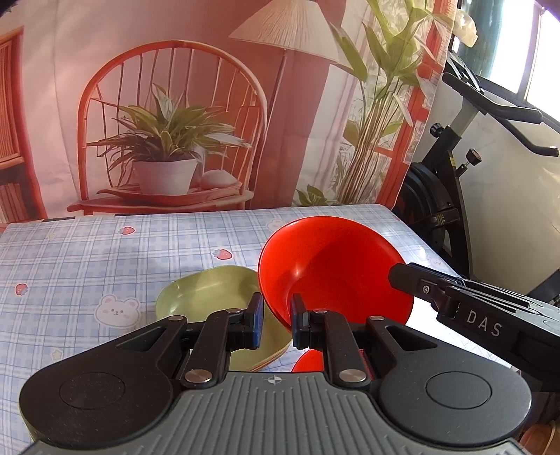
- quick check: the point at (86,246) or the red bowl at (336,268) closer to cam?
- The red bowl at (336,268).
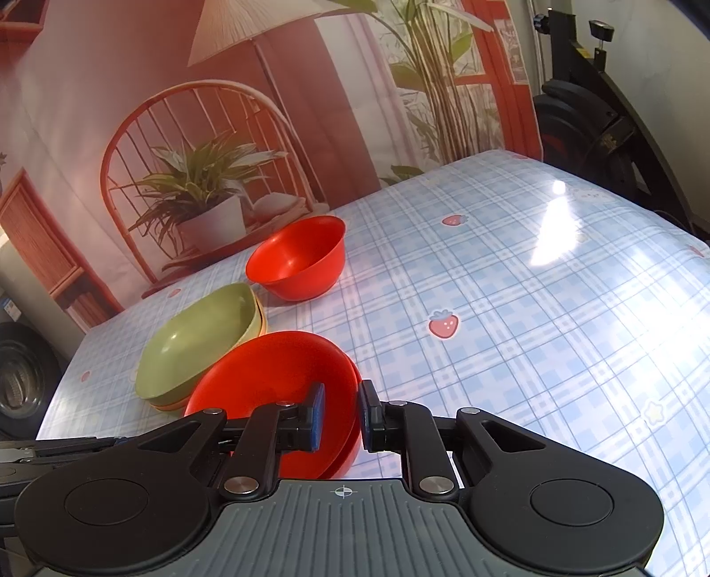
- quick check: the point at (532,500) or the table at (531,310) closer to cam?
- The point at (532,500).
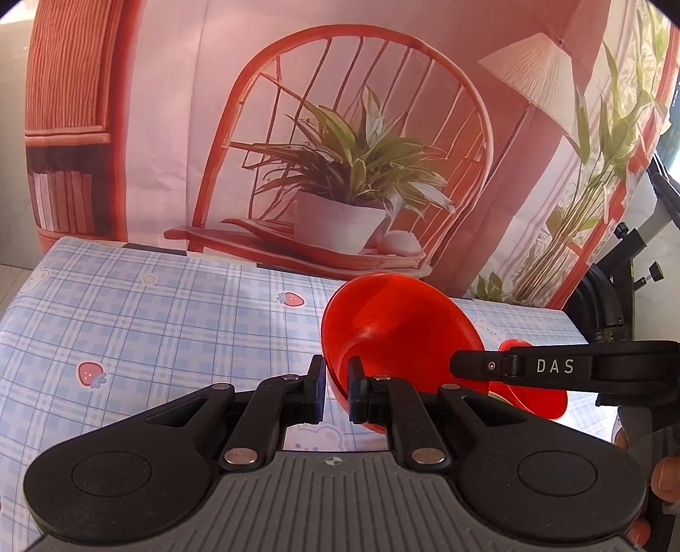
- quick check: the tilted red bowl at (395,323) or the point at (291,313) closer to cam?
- The tilted red bowl at (395,323).
